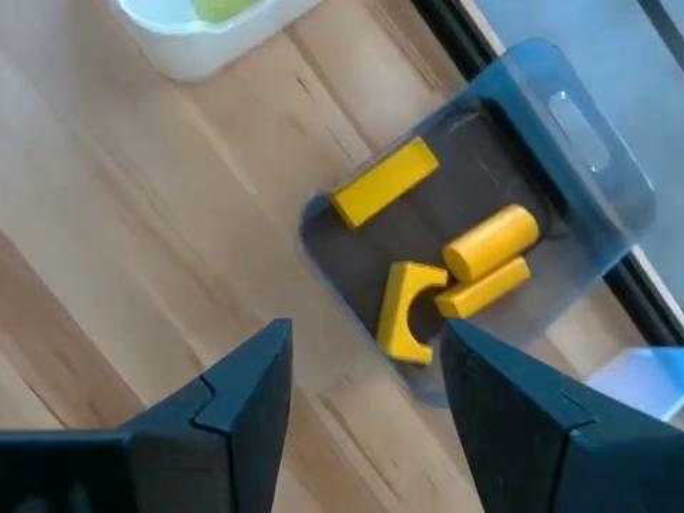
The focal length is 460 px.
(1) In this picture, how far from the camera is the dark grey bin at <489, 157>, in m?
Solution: 0.350 metres
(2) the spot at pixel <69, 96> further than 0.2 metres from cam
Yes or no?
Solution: Yes
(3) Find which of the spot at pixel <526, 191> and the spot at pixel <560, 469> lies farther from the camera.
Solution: The spot at pixel <526, 191>
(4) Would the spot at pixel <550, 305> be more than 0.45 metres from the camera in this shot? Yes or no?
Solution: No
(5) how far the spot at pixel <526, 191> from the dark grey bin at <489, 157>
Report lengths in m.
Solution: 0.039 metres
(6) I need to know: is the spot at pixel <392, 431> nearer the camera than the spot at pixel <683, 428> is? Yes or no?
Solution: Yes
